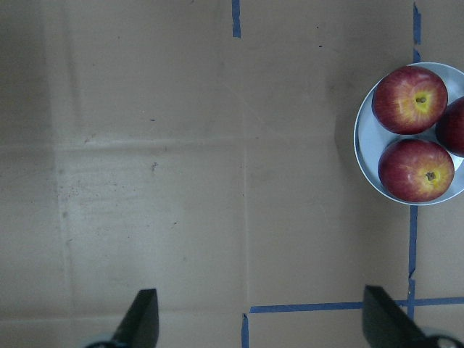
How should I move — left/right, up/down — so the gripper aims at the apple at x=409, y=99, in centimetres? 17.8 cm right / 11.8 cm up
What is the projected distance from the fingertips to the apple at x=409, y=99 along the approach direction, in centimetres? 22.0 cm
